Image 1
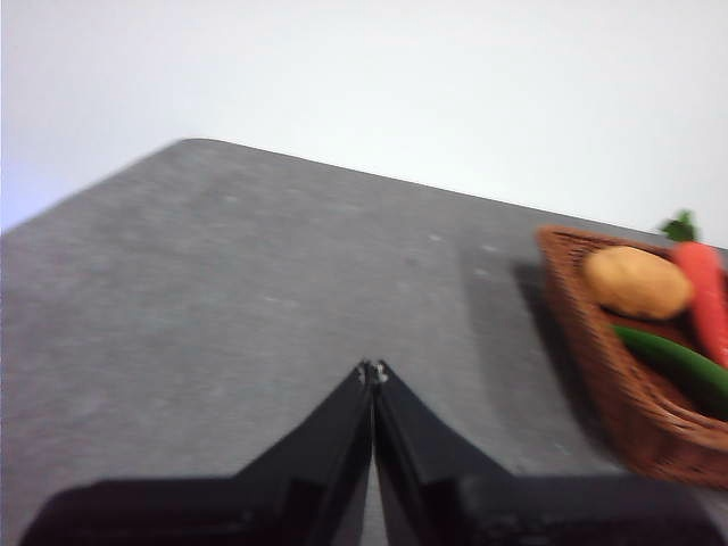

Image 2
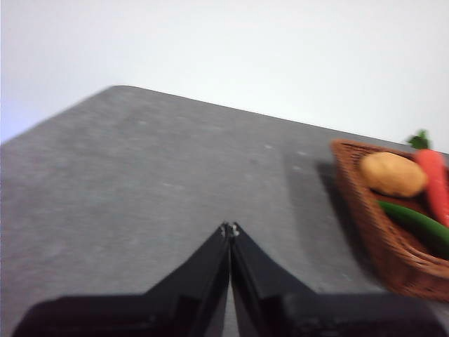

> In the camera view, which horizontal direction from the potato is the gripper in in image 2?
Left
